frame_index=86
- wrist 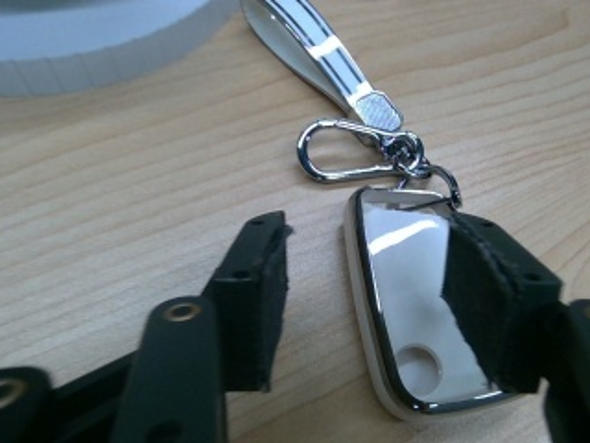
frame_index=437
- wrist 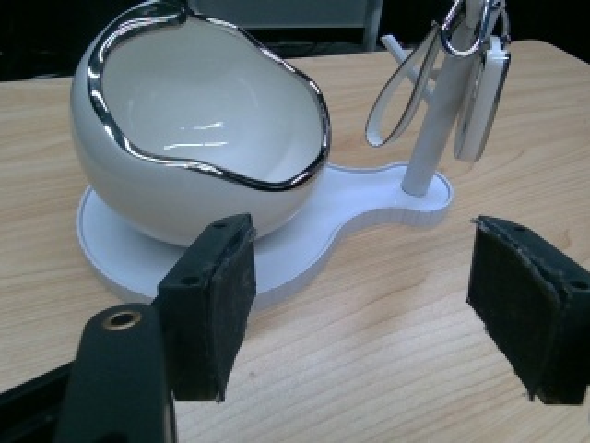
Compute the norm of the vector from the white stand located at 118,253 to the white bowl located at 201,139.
0.088 m.
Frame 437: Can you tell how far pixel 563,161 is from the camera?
0.361 m.
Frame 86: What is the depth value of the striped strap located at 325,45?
0.156 m.
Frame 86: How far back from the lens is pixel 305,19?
0.157 m.
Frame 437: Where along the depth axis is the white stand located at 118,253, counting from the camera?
0.239 m.
